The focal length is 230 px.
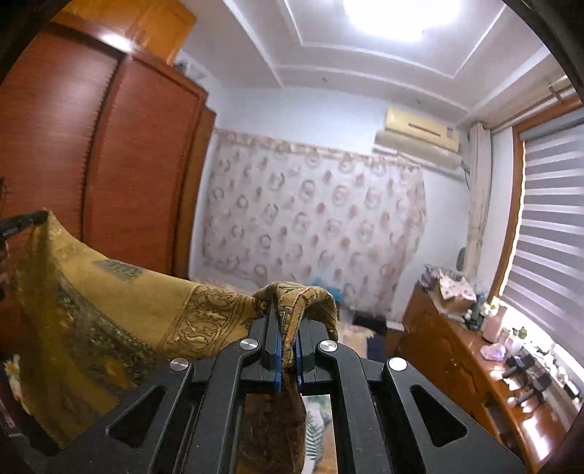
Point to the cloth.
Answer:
(110,306)

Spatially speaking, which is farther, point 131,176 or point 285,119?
point 285,119

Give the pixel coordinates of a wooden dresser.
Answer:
(475, 361)

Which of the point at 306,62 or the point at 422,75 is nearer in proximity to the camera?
the point at 422,75

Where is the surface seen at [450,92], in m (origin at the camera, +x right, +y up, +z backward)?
(1.397, 1.279, -1.201)

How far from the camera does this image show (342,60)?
138.0 cm

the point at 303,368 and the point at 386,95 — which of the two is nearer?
the point at 303,368

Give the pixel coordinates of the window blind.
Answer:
(551, 237)

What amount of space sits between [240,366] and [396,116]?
2.252 meters

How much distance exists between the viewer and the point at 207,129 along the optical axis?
81.08 inches

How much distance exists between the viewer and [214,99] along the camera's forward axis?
2.077 m

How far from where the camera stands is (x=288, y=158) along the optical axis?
6.964ft

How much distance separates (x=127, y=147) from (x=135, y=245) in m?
0.574

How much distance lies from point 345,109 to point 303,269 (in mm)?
1696

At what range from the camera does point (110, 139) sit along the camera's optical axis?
2.417 feet

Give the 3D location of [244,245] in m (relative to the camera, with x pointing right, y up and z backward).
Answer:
(-0.449, -0.042, -2.352)

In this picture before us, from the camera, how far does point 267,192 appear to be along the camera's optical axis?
222.0 cm

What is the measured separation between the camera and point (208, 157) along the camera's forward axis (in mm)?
2305

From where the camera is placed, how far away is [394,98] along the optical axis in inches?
66.64

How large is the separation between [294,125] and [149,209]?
5.280 ft
